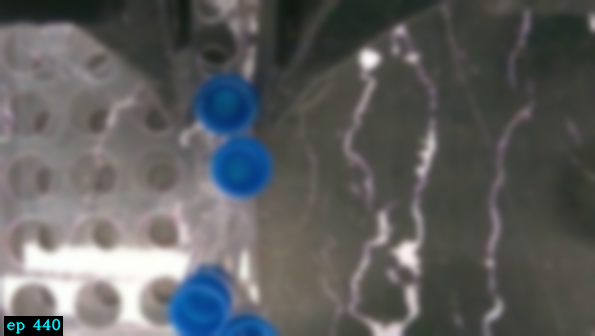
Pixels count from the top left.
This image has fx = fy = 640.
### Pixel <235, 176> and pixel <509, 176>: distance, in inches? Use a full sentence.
A straight line from pixel <235, 176> to pixel <509, 176> would be 5.2 inches long.

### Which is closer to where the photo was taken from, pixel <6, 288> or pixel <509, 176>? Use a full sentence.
Of pixel <6, 288> and pixel <509, 176>, the one in front from the camera's view is pixel <6, 288>.

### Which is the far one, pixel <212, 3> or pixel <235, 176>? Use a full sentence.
Comparing how far pixel <212, 3> and pixel <235, 176> are from the camera, the farther is pixel <212, 3>.

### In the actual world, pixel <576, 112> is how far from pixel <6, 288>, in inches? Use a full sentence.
Taking depth into account, pixel <576, 112> and pixel <6, 288> are 8.2 inches apart.

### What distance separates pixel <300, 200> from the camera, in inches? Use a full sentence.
The distance between the lens and pixel <300, 200> is 8.8 inches.

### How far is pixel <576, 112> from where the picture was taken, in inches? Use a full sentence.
Seen from the camera, pixel <576, 112> lies at a depth of 9.5 inches.

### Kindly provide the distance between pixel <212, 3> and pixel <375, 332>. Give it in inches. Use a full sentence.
The 3D distance between pixel <212, 3> and pixel <375, 332> comes to 5.0 inches.

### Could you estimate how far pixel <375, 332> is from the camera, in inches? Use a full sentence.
From the viewpoint of this photo, pixel <375, 332> is 8.9 inches away.

